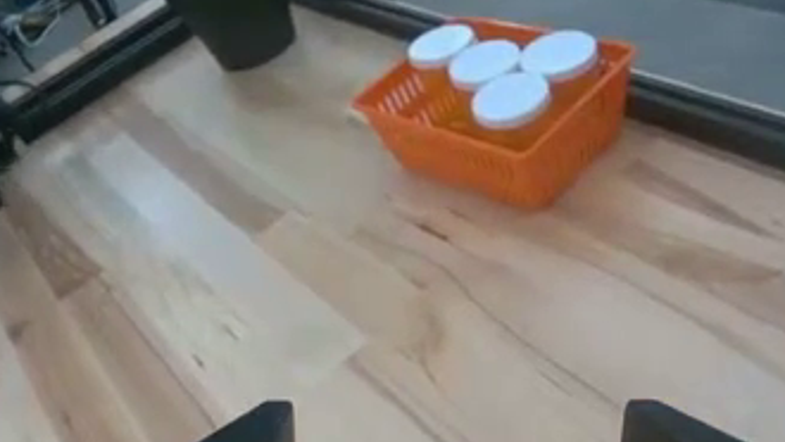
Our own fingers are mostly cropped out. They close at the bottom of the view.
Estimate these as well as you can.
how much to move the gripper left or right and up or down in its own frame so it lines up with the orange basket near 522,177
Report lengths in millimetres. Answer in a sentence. Aligning the claw with the orange basket near 522,177 in the gripper's own frame takes 67 mm to the right and 35 mm down.
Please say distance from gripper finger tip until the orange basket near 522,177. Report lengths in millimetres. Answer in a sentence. The orange basket near 522,177 is located 349 mm from the end effector's fingertips.
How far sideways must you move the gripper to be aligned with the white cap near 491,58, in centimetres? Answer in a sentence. The left/right gap between the gripper fingers and the white cap near 491,58 measures 5 cm to the right.
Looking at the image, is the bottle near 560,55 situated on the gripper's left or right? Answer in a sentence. The side of the gripper that the bottle near 560,55 is on is the right.
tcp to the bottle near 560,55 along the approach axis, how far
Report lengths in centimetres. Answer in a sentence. To be level with the bottle near 560,55, the gripper must still advance 38 cm.
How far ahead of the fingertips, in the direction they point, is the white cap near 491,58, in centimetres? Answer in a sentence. Depth-wise, along the approach, the white cap near 491,58 lies in front of the fingers by 40 cm.
